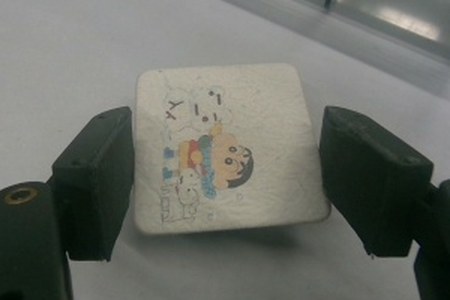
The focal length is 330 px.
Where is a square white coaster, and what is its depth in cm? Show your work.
Location: (228, 165)
Opposite edges: (135, 154), (315, 141)
Apparent span = √((315 - 135)² + (154 - 141)²) = 180 px
True span ≈ 5.1 cm
Distance from the camera = focal length × true span / apparent span = 330 × 5.1 / 180 = 9.3 cm
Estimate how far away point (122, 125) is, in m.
0.08
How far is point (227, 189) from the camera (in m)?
0.09
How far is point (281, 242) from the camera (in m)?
0.11
